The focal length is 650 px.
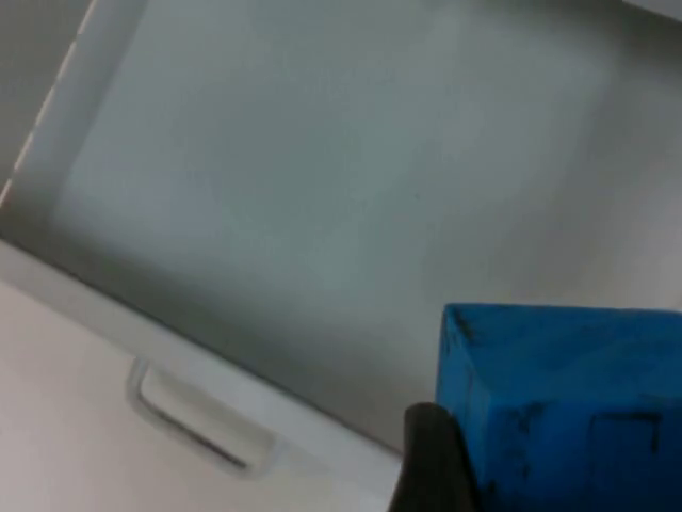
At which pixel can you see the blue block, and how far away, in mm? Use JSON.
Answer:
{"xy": [565, 405], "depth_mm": 86}

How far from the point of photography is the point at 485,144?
291 millimetres

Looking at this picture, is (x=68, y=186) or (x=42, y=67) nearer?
(x=68, y=186)

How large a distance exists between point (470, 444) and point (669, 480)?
27mm

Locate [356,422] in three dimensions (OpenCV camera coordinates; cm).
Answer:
(0.7, 6.1, 26.7)

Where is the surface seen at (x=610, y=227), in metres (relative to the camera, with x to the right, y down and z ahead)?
(0.113, -0.020, 0.274)

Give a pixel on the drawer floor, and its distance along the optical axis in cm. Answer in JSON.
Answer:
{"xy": [321, 192], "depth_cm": 29.7}

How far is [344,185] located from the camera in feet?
0.971

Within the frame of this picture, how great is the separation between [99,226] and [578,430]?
0.268 meters

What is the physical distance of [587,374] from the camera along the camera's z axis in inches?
3.67

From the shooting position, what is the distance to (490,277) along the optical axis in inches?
10.83

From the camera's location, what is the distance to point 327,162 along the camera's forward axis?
0.300 metres

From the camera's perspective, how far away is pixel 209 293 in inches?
11.46

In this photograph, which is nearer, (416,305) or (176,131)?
(416,305)

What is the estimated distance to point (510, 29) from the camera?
0.911ft

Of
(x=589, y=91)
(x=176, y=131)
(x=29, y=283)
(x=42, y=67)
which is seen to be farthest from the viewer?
(x=42, y=67)

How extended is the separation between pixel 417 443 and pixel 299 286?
0.189 meters

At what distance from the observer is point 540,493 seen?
0.088m

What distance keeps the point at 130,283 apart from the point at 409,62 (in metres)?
0.161
